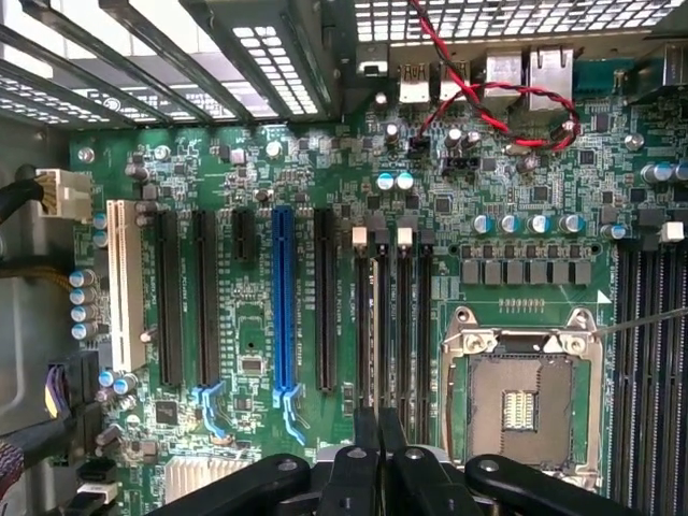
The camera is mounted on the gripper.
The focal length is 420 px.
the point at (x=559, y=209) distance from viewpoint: 19.9cm
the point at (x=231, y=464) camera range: 21.9cm
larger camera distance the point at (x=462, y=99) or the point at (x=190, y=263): the point at (x=190, y=263)
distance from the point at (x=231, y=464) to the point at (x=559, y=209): 20.8cm
